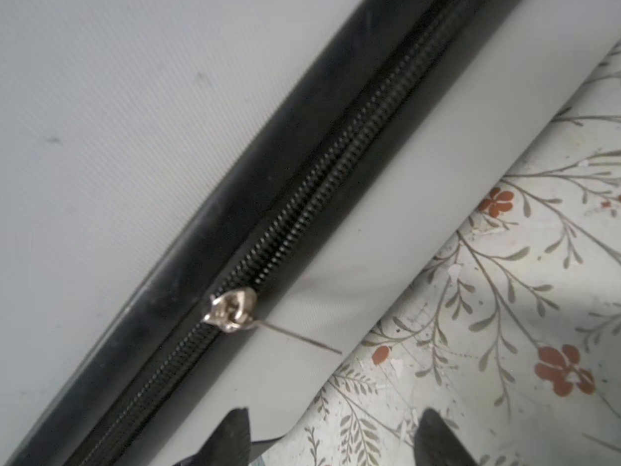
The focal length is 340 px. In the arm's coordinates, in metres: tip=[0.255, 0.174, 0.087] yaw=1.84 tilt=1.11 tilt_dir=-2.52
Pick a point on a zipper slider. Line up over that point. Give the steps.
Zipper slider: at (232, 317)
Spot straight below the gripper: (428, 434)
Offset right in the image ≈ -0.015 m
Offset up in the image ≈ 0.026 m
Image right, in the arm's axes = (cos(yaw), sin(yaw)) = (cos(1.84), sin(1.84)) = (-0.266, 0.964)
Image up, in the arm's axes = (-sin(yaw), cos(yaw)) = (-0.964, -0.266)
Move = offset right × image right + offset up × image up = -0.015 × (-0.266, 0.964) + 0.026 × (-0.964, -0.266) = (-0.021, -0.021) m
New position = tip + move = (0.255, 0.174) + (-0.021, -0.021) = (0.234, 0.153) m
Distance to move = √((-0.021)² + (-0.021)²) = 0.030 m
Lined up to begin with (within 0.02 m)? 0.030 ≥ 0.02, so no
